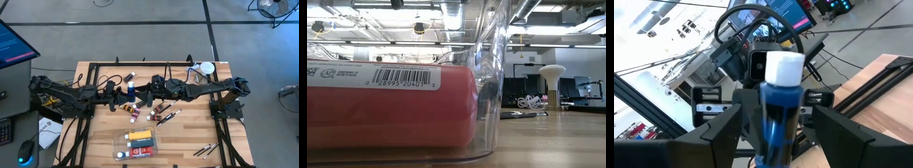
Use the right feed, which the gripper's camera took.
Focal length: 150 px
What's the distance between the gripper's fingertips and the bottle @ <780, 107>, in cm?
0.8
